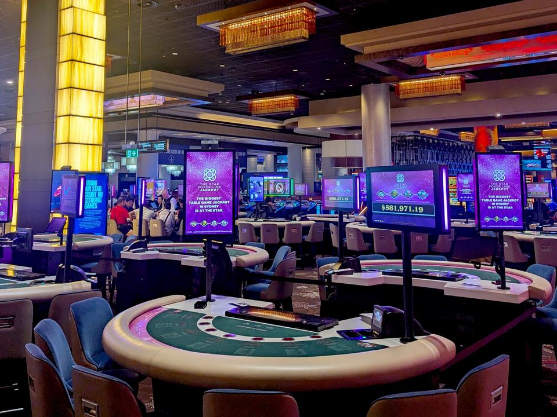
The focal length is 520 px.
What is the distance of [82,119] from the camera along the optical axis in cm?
669

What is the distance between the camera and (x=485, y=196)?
379 cm

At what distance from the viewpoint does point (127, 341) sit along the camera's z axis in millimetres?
2067

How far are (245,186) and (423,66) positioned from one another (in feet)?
54.1

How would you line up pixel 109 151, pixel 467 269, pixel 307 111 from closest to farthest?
pixel 467 269 → pixel 307 111 → pixel 109 151

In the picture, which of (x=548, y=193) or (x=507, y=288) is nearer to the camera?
(x=507, y=288)

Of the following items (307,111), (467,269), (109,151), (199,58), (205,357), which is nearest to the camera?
(205,357)

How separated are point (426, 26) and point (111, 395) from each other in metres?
7.45

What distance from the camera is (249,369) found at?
5.64 ft

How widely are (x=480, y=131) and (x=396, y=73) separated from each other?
7.21 metres

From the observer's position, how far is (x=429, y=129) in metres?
15.9

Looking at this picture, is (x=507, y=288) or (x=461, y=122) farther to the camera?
(x=461, y=122)

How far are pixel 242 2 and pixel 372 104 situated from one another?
217 inches

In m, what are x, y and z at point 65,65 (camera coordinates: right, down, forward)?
(-2.68, -1.81, 6.55)

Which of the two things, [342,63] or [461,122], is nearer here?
[342,63]

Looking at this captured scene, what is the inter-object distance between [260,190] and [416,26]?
7402 millimetres

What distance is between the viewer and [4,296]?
10.6 feet

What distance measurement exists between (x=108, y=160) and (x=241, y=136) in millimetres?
8691

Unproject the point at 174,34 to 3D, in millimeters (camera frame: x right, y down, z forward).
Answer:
(-1719, -2896, 8604)

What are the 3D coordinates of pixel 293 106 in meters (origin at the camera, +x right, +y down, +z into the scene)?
(0.36, -2.46, 12.43)

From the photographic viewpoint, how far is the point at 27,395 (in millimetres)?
3211

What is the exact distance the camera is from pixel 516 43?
7749 mm

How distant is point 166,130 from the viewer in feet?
58.5
